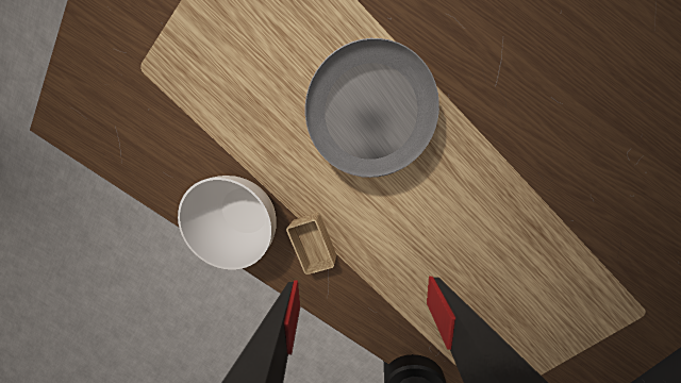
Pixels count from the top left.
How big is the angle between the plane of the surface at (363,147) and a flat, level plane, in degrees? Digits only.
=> 0
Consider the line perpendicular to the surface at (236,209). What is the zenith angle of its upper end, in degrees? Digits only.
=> 0
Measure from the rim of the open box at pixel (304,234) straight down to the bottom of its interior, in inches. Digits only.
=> 1
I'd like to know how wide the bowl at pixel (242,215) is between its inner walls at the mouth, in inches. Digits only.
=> 4
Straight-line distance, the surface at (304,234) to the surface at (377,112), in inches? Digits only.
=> 7
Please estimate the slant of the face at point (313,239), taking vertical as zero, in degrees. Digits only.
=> 90
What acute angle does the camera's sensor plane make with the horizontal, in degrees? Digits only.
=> 16
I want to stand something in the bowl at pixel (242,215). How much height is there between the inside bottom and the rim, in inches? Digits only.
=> 2
